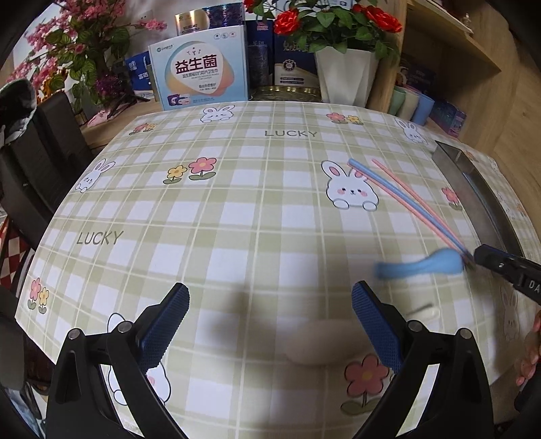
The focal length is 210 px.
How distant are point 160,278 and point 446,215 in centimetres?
37.5

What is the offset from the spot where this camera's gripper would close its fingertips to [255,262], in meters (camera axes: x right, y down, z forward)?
(-0.012, 0.000, 0.059)

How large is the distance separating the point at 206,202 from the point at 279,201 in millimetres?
85

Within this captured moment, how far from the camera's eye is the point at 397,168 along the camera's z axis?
11.21 inches

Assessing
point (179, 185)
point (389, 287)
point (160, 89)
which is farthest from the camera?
point (160, 89)

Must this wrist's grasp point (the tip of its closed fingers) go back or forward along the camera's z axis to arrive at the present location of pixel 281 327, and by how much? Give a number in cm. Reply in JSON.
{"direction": "forward", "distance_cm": 2.3}

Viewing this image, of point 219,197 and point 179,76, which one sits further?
point 179,76

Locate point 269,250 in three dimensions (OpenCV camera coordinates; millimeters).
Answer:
(1, 24, 197)

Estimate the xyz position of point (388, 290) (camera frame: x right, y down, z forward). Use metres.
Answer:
(0.114, 0.063, 0.168)

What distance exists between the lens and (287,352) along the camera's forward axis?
14.1 centimetres

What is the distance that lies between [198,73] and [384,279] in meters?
0.611

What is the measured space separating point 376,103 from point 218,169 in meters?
0.456

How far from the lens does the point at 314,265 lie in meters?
0.187

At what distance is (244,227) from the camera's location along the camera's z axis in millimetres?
214

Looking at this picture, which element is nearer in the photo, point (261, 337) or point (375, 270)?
point (261, 337)

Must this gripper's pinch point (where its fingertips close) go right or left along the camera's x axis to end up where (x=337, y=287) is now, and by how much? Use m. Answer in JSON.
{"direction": "right", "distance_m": 0.062}

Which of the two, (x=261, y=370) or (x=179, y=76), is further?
(x=179, y=76)

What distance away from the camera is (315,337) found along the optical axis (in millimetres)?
147

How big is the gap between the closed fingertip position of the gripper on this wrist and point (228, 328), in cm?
6.4

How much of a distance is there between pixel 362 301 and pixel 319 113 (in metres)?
0.422

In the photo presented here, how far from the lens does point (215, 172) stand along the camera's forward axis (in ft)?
0.887

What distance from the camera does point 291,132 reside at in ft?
1.105

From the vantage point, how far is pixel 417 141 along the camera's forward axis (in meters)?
0.360

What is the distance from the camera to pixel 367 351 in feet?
0.445

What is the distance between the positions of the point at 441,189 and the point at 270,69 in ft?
2.043

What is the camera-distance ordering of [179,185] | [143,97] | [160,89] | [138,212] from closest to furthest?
[138,212], [179,185], [160,89], [143,97]

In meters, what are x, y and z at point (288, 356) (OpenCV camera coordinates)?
(0.015, 0.102, 0.139)
